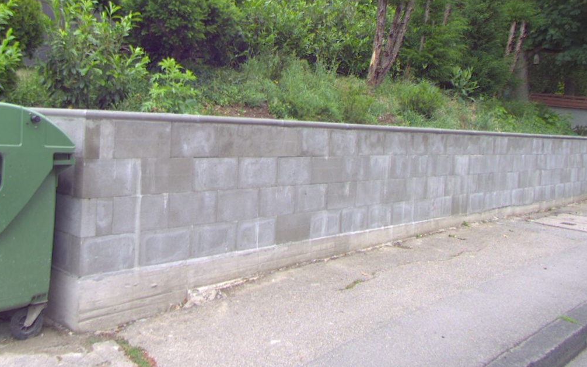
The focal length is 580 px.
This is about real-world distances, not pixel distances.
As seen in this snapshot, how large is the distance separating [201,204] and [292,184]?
1122mm

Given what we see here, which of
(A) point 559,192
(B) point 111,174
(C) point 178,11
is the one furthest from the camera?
(A) point 559,192

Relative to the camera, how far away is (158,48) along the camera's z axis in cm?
737

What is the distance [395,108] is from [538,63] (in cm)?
1619

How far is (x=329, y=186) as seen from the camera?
5747 mm

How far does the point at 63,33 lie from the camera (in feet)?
16.7

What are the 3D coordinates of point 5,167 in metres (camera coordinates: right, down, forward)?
(-1.63, -0.07, 3.07)

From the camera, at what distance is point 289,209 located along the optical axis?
5.27 meters

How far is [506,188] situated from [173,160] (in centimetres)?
636

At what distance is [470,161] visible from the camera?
320 inches

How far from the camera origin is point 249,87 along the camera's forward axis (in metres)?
7.66

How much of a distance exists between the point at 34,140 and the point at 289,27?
8147mm

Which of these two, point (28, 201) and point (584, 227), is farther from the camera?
point (584, 227)

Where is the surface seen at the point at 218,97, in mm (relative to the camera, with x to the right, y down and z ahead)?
(-935, -1031, 7203)

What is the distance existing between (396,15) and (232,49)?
3.22 meters

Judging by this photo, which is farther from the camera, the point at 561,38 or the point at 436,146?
the point at 561,38

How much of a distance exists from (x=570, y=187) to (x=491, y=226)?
4085mm

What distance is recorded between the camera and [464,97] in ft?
46.6

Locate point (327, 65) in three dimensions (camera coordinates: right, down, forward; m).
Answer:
(0.67, -2.28, 11.87)

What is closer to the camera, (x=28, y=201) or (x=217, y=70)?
(x=28, y=201)

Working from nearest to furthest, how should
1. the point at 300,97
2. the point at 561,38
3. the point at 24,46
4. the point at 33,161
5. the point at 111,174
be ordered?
the point at 33,161
the point at 111,174
the point at 24,46
the point at 300,97
the point at 561,38

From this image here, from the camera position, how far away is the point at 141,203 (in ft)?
13.0

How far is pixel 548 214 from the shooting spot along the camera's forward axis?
9584mm
